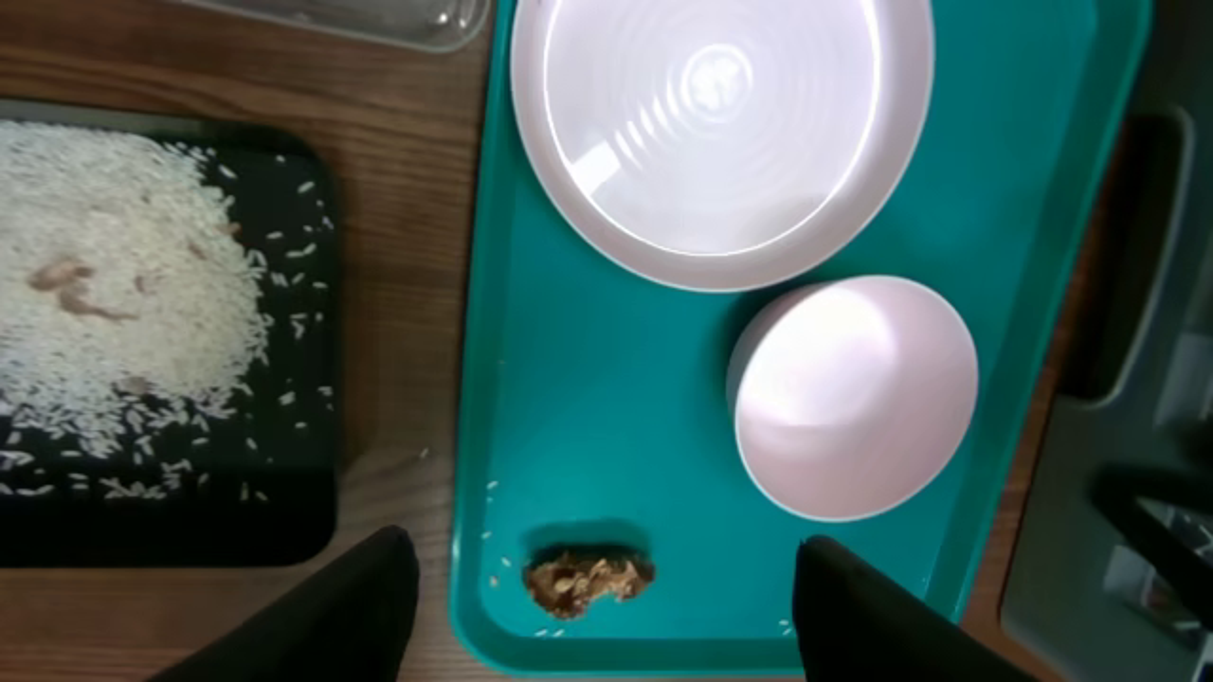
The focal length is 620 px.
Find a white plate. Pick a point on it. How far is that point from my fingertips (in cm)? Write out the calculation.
Where the fingertips would meet: pixel (603, 560), depth ≈ 9.5 cm
White plate: pixel (723, 114), depth ≈ 28.0 cm
Ahead = object depth - fingertip depth = 28.0 - 9.5 = 18.5 cm
Right of the fingertips ≈ 5.3 cm
Down from the fingertips ≈ -13.8 cm
Straight-line distance = √(ahead² + right² + down²) = √(18.5² + 5.3² + (-13.8)²) = 23.7 cm
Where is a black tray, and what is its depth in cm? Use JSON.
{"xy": [65, 527], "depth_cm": 27.7}
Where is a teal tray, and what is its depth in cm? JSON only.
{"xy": [599, 461], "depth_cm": 32.1}
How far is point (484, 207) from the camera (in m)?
0.268
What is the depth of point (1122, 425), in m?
0.323
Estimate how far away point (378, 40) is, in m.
0.256
